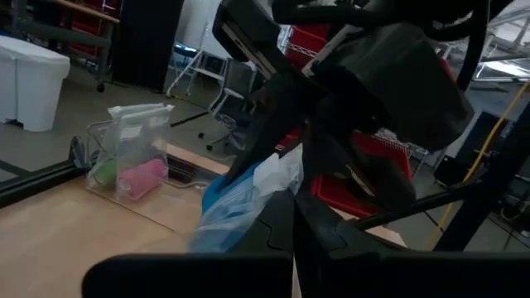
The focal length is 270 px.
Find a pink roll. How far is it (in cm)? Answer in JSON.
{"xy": [142, 179], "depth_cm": 47.6}
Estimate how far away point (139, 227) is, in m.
0.41
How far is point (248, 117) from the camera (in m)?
3.02
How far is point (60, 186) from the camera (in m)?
0.43
